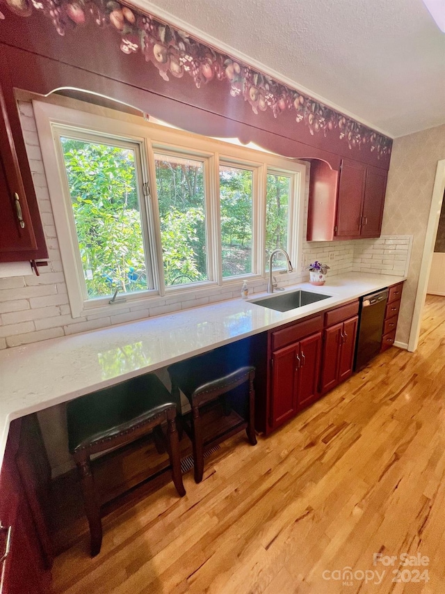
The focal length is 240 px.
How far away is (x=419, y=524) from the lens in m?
1.26

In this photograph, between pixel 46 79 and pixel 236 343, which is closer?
pixel 46 79

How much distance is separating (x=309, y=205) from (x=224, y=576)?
2848 millimetres

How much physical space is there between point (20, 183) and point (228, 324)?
4.04ft

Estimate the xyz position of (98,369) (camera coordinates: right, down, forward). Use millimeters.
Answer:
(-573, 334, 1104)

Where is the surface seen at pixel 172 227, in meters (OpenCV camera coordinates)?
(-0.38, -0.53, 1.81)

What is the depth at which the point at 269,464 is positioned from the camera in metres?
1.59

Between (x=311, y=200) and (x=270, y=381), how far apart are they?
1.93 m

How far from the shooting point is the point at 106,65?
44.0 inches

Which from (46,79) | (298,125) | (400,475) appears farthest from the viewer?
(298,125)

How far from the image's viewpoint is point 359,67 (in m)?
1.59

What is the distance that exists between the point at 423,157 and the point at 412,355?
2260mm

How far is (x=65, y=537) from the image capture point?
1.24m

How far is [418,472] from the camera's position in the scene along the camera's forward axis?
153 cm

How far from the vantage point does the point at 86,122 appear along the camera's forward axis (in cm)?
133

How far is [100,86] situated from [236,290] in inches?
62.5

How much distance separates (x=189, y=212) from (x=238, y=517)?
1.97 metres

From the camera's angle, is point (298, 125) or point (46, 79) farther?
point (298, 125)

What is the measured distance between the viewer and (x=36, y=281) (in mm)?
1329

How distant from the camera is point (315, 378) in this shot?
2.03 m

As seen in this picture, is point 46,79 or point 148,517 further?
point 148,517

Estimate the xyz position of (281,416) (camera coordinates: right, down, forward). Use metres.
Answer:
(0.45, 0.91, 1.83)

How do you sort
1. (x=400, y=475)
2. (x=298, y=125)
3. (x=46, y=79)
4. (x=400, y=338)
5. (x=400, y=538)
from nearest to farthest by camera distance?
(x=46, y=79), (x=400, y=538), (x=400, y=475), (x=298, y=125), (x=400, y=338)
